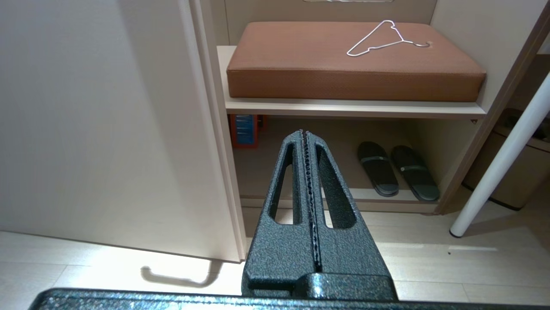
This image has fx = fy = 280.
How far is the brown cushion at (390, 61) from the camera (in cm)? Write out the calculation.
Physical size ≈ 67.8 cm
Edges: (231, 58), (476, 63)
Size in pixels = sqrt((476 - 231)^2 + (63 - 58)^2) = 245 px
Depth = focal length * physical size / size in pixels = 280 * 67.8 / 245 = 77.5 cm
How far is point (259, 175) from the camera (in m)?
1.096
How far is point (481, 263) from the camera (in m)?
0.864
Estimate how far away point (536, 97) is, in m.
0.606
